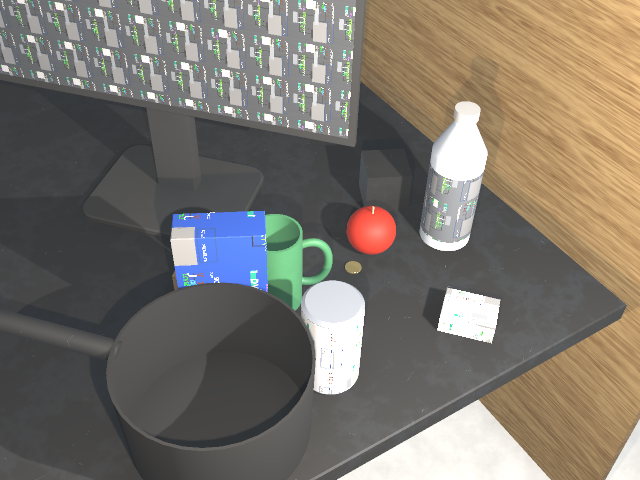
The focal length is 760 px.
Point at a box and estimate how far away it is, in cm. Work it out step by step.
Location: (469, 315)
Opposite edges: (442, 309), (496, 321)
Size in pixels = √((496 - 442)² + (321 - 309)²) = 55 px
Actual size ≈ 6.3 cm
Depth = focal length · actual size / size in pixels = 760 · 6.3 / 55 = 87.1 cm
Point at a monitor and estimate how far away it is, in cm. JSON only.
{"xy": [187, 78], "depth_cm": 92.8}
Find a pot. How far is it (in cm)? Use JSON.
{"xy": [203, 381], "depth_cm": 84.6}
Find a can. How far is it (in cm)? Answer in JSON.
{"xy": [334, 333], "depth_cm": 76.3}
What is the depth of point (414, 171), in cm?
113.1
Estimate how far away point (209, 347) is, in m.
0.868
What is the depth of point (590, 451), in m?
1.418
